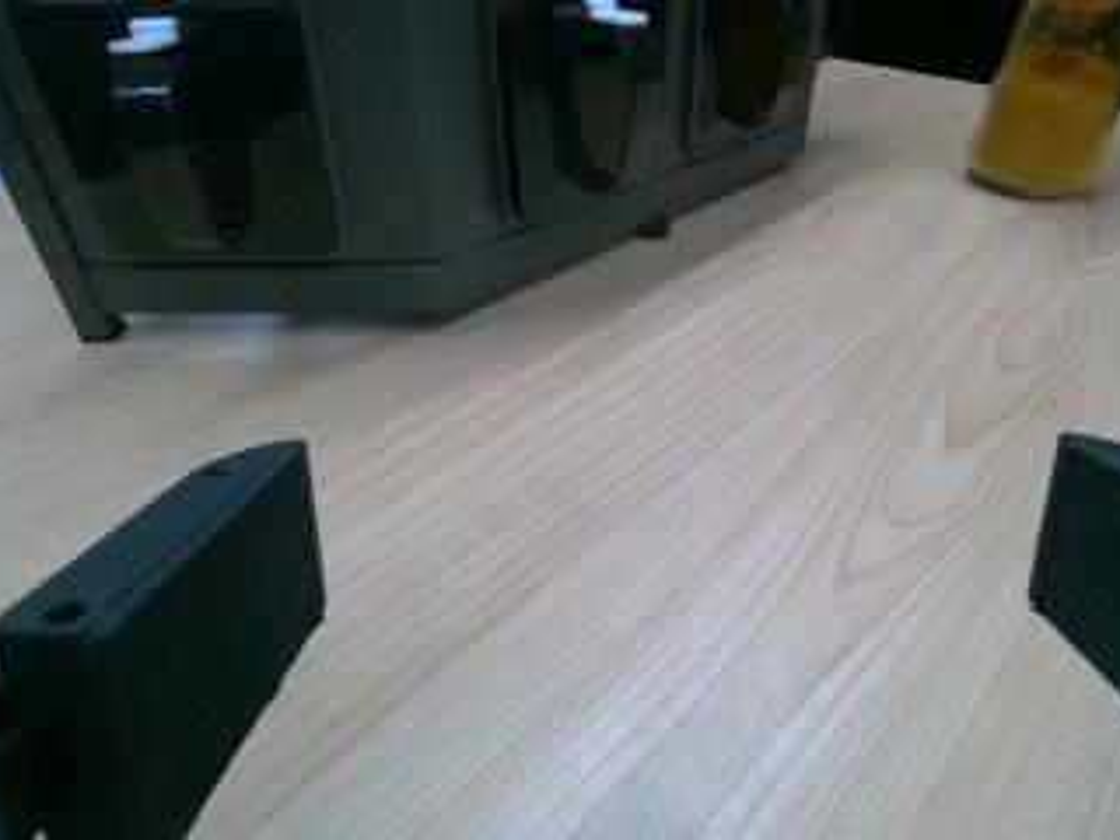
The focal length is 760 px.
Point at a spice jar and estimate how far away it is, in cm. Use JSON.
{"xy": [1062, 96], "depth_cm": 37.1}
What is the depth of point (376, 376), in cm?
27.1
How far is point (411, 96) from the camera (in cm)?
23.8
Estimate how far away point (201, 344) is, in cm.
28.7
